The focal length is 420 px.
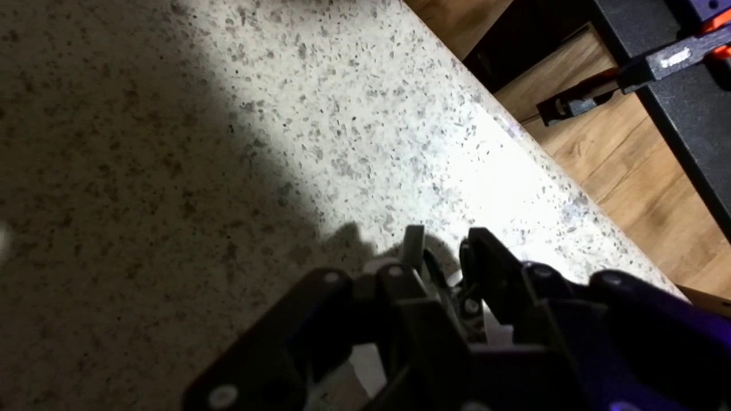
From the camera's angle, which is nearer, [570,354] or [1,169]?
[570,354]

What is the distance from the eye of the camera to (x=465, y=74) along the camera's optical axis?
0.275 m

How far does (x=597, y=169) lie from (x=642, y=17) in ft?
3.433

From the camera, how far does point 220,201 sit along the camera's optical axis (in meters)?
0.271

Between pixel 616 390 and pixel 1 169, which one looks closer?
pixel 616 390

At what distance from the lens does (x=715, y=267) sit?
49.14 inches

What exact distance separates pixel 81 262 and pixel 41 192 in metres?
0.051

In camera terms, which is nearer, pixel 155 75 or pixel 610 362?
pixel 610 362

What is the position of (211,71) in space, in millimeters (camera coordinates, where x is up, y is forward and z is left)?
(86, 268, 101)

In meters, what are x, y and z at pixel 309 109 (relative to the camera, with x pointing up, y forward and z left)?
(0.063, 0.271, 0.038)

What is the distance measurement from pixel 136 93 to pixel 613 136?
50.48 inches

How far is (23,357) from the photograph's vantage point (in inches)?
10.60

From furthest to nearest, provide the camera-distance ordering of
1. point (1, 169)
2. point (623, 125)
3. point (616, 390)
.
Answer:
point (623, 125), point (1, 169), point (616, 390)

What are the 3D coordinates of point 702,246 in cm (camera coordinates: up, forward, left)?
(-12.0, 124.3, -99.0)

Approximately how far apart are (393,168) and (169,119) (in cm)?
14.7

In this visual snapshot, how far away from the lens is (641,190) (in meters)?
1.227

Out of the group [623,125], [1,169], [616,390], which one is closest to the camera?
[616,390]

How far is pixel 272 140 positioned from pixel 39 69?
0.493ft

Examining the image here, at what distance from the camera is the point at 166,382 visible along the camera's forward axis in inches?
10.83

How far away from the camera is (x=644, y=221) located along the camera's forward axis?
1.232 metres

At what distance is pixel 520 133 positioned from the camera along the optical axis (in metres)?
0.279

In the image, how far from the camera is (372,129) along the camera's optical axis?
0.273m

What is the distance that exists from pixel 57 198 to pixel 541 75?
1.198 m
